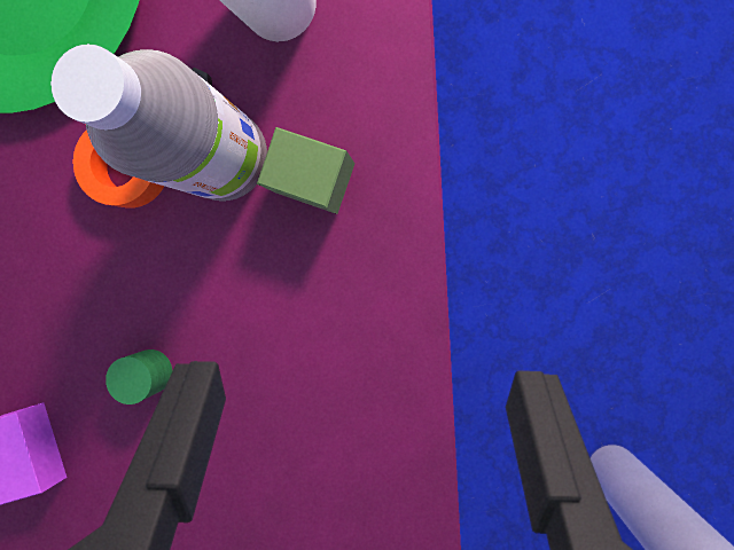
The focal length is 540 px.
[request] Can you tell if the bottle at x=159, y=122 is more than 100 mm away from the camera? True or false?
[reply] True
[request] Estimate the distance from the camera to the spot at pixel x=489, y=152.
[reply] Somewhere near 1018 mm.
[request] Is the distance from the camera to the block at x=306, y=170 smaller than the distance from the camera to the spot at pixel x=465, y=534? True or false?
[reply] True
